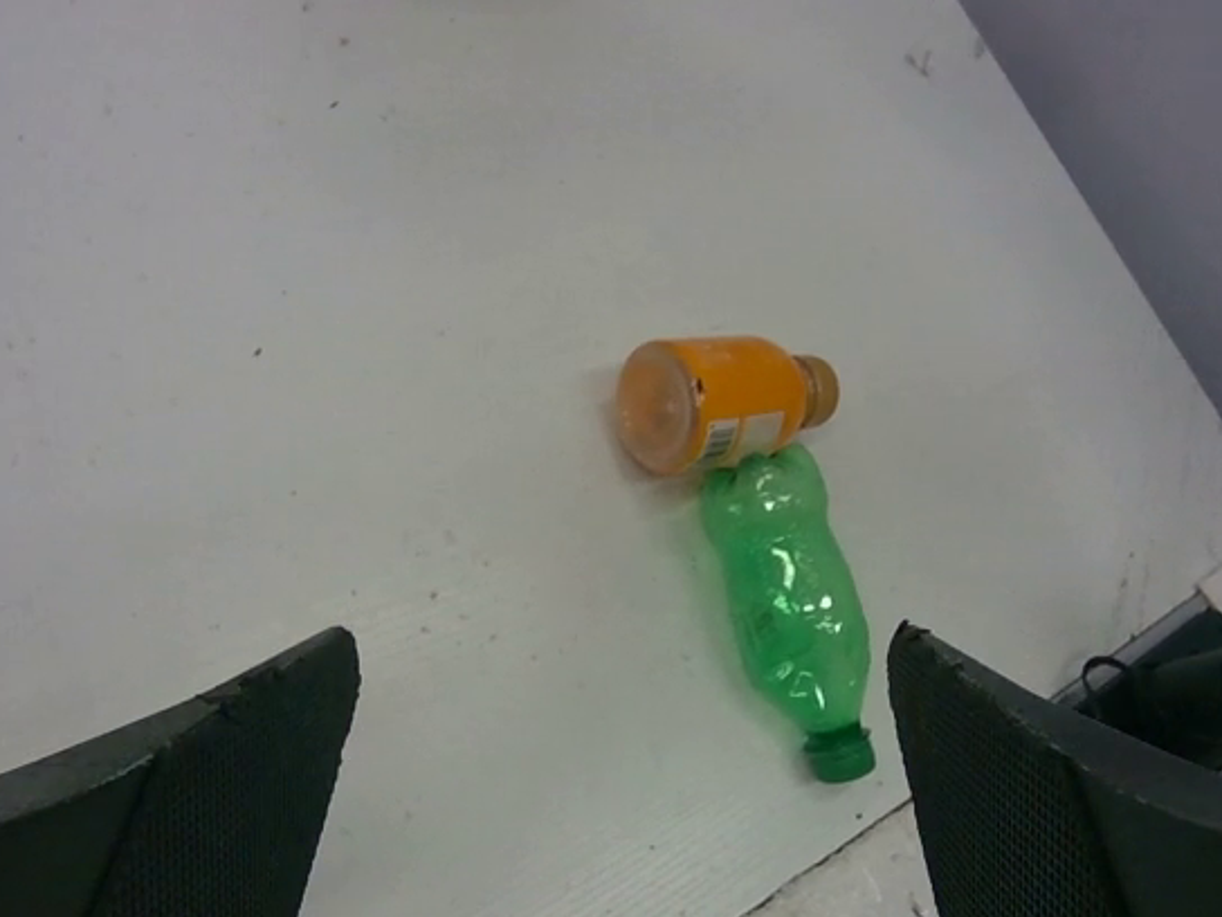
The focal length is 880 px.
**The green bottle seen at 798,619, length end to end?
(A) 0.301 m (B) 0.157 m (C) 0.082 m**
B

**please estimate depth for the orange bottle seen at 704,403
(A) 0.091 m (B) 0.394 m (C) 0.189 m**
B

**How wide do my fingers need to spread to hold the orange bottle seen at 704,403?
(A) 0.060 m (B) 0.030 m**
A

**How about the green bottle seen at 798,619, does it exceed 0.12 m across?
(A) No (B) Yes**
A

